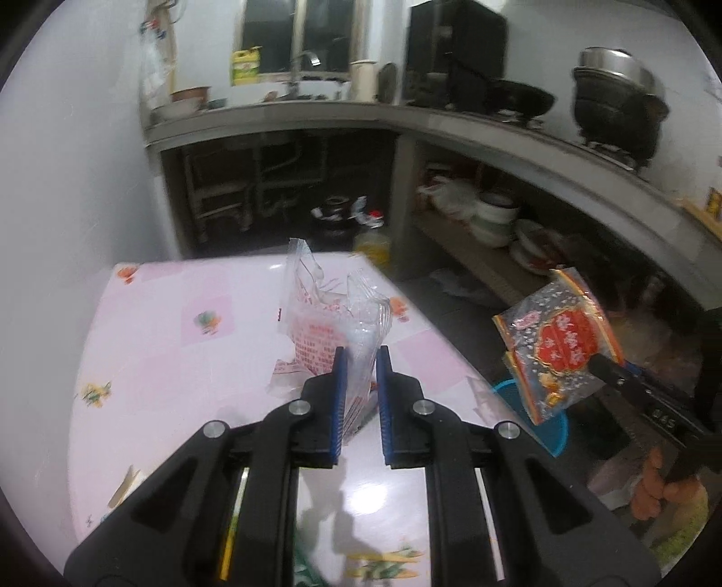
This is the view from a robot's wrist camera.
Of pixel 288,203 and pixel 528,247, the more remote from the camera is pixel 288,203.
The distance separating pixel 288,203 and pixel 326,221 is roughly thirty-six centimetres.
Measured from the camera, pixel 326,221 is one hundred twenty-two centimetres away.
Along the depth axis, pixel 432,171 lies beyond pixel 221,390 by seventy-one centimetres.
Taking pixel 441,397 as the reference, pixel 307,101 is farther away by fifty-five centimetres.
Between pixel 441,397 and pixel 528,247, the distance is sixty-five centimetres.
